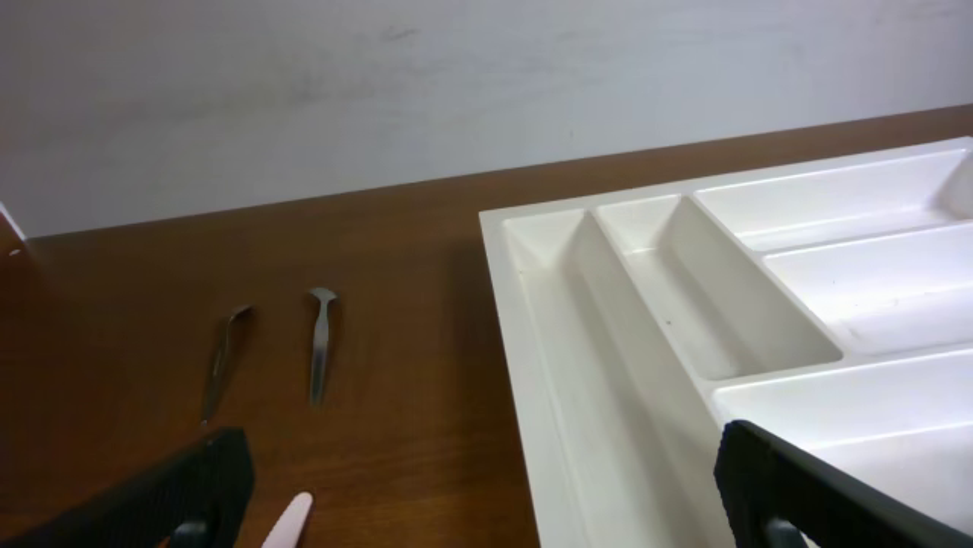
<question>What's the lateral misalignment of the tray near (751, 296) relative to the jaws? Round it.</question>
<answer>18 centimetres right.</answer>
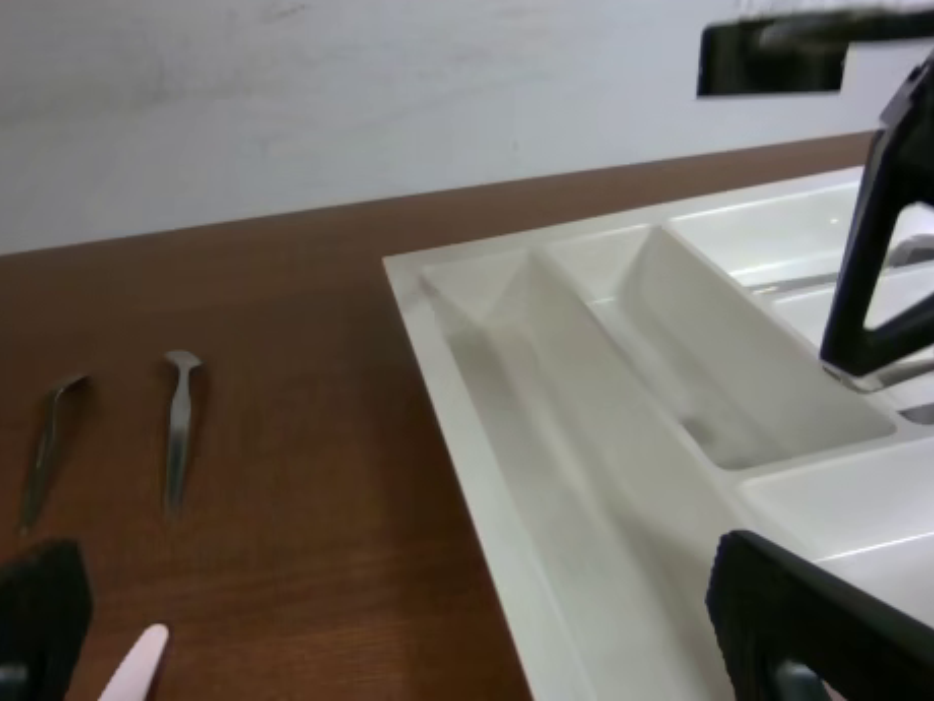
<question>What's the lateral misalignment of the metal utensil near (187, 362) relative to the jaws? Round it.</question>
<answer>14 centimetres left.</answer>
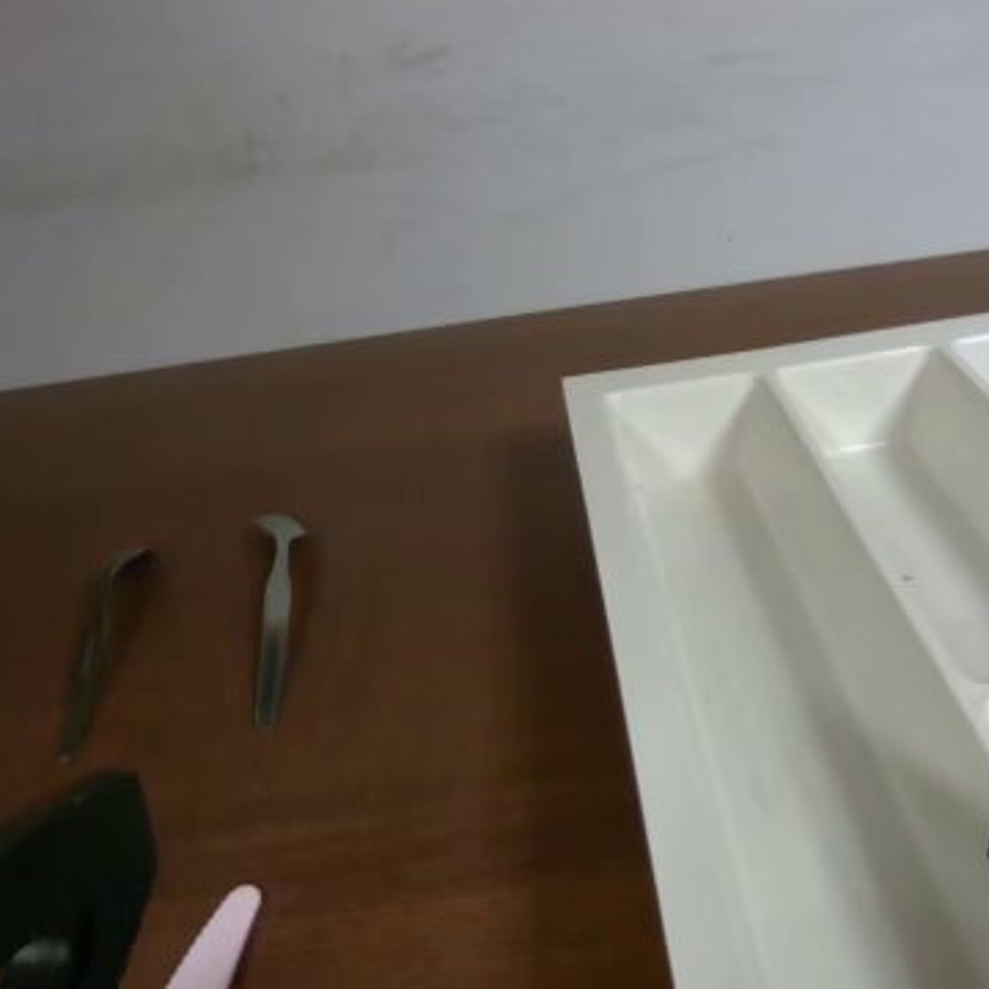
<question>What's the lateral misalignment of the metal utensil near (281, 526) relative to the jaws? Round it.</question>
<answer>14 centimetres left.</answer>
